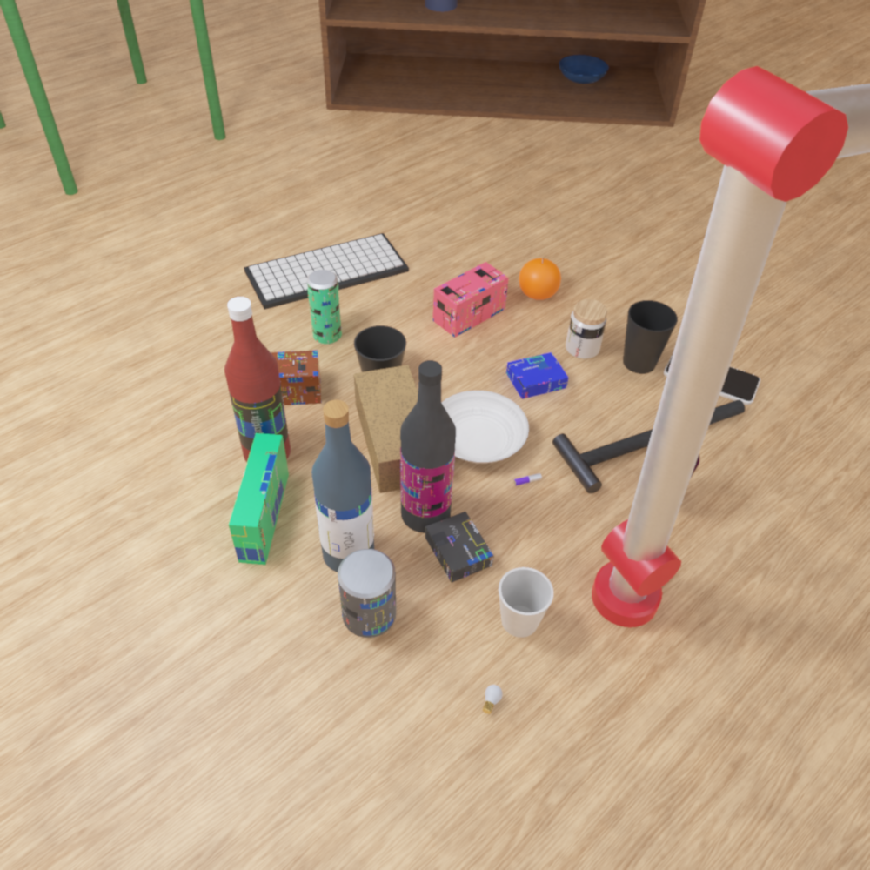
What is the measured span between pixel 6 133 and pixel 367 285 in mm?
1056

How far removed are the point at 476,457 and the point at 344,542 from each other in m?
0.302

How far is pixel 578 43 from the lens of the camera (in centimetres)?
223.9

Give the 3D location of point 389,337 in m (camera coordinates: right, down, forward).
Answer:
(-0.079, -0.168, 1.423)

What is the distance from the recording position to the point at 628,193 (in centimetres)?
186.6

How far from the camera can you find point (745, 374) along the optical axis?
4.791 feet

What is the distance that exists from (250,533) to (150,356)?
0.509 meters

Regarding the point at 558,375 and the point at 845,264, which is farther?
the point at 845,264

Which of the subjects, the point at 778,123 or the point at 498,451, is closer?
the point at 778,123

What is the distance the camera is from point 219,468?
4.242ft

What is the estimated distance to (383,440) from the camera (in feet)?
4.075

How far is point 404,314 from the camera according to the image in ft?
5.112

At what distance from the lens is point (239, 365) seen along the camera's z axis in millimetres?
1145

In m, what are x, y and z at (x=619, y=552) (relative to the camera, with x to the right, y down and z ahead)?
(0.237, 0.151, 1.057)

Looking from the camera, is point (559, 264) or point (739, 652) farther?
point (559, 264)

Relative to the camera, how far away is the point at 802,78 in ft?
7.518

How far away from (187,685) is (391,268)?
0.904 meters
